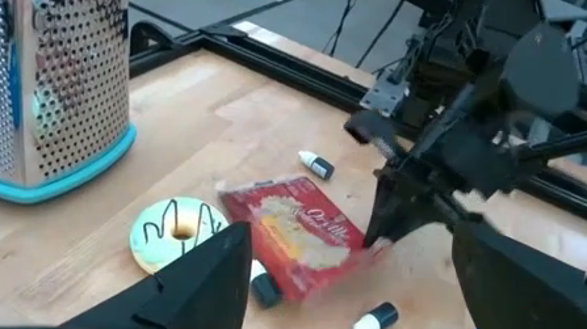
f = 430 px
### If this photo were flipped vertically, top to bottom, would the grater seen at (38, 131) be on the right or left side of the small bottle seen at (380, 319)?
left

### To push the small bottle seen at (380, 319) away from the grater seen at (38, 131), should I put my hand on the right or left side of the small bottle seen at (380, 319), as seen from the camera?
left

